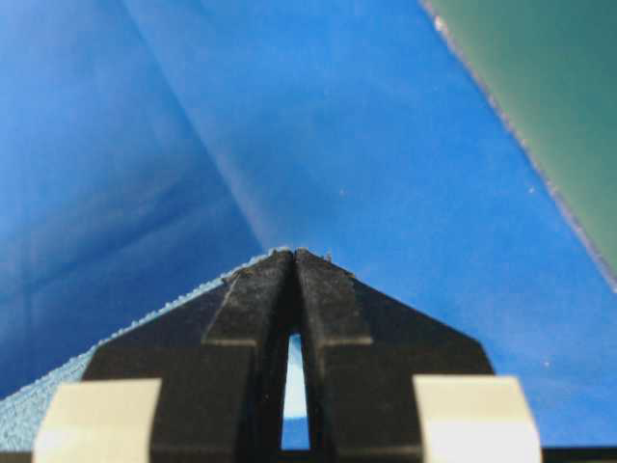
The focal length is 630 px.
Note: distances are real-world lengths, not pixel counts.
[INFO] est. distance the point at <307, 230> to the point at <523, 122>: 14 cm
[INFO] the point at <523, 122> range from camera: 35 cm
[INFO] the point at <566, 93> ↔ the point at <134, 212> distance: 25 cm
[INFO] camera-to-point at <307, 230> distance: 33 cm
